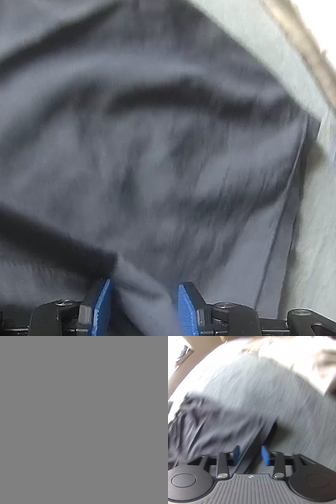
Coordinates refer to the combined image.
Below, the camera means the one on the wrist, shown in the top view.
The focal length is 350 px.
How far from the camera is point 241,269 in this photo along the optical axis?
8.01 inches

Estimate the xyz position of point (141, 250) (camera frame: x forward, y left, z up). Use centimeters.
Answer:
(17.2, 1.3, -4.1)

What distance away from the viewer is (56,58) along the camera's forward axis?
17.8 cm

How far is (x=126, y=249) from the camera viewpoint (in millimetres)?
167

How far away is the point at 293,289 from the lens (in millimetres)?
237

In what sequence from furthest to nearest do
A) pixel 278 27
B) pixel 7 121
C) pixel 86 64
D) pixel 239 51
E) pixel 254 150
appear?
pixel 278 27
pixel 239 51
pixel 254 150
pixel 86 64
pixel 7 121

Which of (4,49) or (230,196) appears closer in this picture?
(4,49)

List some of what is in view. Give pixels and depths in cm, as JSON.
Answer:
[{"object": "dark navy garment", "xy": [50, 111], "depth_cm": 16.6}]

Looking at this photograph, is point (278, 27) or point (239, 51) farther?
point (278, 27)

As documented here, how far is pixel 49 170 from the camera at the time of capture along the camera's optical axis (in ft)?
0.516

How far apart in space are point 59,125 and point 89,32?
0.069 meters

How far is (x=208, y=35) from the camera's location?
27.7 centimetres

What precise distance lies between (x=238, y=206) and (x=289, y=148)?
3.03 inches

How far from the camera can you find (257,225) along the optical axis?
8.75 inches

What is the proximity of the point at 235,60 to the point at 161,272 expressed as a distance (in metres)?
0.192

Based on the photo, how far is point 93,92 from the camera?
7.30 inches

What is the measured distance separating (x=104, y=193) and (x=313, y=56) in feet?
1.246

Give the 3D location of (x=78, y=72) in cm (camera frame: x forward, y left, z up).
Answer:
(18.3, 4.8, 5.3)
